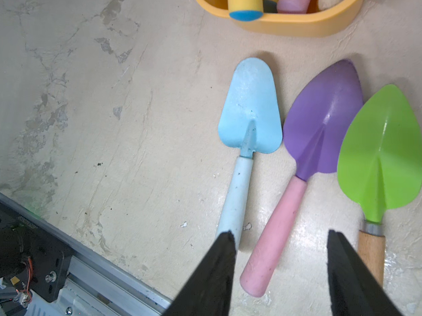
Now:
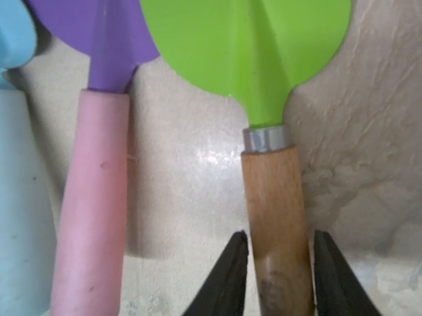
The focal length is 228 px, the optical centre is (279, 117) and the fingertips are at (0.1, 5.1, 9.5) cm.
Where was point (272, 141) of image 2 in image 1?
[375, 230]
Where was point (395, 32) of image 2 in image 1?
out of view
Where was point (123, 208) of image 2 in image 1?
[288, 234]
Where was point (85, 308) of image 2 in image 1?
[265, 277]
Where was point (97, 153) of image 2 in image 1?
[293, 206]
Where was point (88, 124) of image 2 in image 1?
[294, 192]
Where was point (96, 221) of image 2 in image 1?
[282, 236]
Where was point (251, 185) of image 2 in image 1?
[363, 247]
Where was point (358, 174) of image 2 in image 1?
[408, 261]
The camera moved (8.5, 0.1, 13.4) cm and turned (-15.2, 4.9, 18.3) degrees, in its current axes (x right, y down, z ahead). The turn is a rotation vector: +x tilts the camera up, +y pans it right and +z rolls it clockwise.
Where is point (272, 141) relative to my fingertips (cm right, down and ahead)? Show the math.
Same point in image 1: (375, 230)
Lens distortion: small
With the camera's turn undone = (375, 230) rotated by (15.2, -4.9, -18.3) degrees = (365, 132)
Shift in x = 365 - 272 = 93 px
Pixels from centre = 365 - 279 = 86 px
Depth = (focal length · move right - pixels from centre · move ahead) / shift = (228 · 8.5 - 86 · 13.4) / 93 = (1938 - 1152.4) / 93 = 785.6 / 93 = 8.4 cm
Right of the camera = (x - centre x) · depth / focal length = (272 - 279) · 8.4 / 228 = -0.3 cm
Down from the camera = (y - centre y) · depth / focal length = (141 - 117) · 8.4 / 228 = 0.9 cm
From the fingertips = (right, down, depth) - fingertips = (-0.3, 0.9, 8.4) - (0.1, 5.1, 9.5) = (-0.4, -4.2, -1.1) cm
Between the fingers? no
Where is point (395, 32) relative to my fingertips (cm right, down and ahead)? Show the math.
Same point in image 1: out of view, so can't triangulate
Estimated depth ≈ 8.2 cm
Right of the camera = (x - centre x) · depth / focal length = (395 - 279) · 8.2 / 228 = 4.2 cm
Down from the camera = (y - centre y) · depth / focal length = (32 - 117) · 8.2 / 228 = -3.1 cm
From the fingertips = (right, down, depth) - fingertips = (4.2, -3.1, 8.2) - (0.1, 5.1, 9.5) = (4.1, -8.2, -1.3) cm
Between the fingers? no
